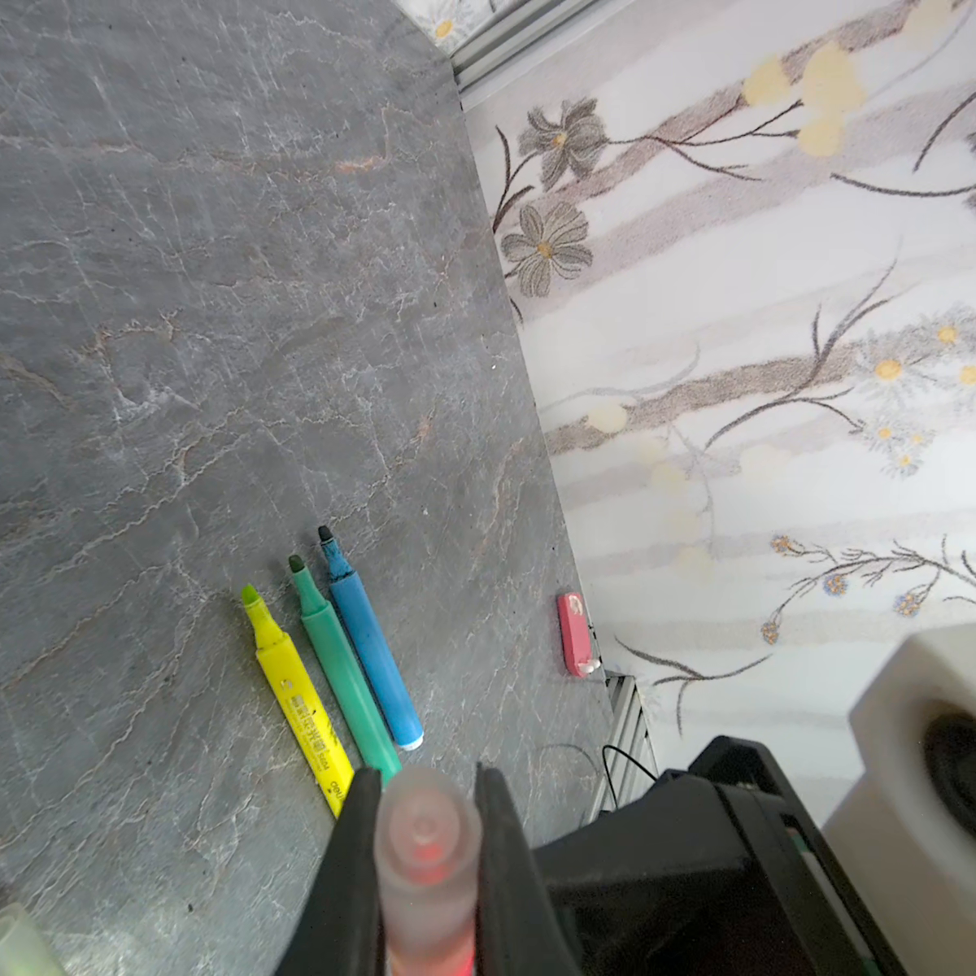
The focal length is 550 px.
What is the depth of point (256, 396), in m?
0.26
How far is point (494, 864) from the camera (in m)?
0.07
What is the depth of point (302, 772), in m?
0.23
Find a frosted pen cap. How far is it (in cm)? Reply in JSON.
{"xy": [425, 832], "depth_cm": 7.6}
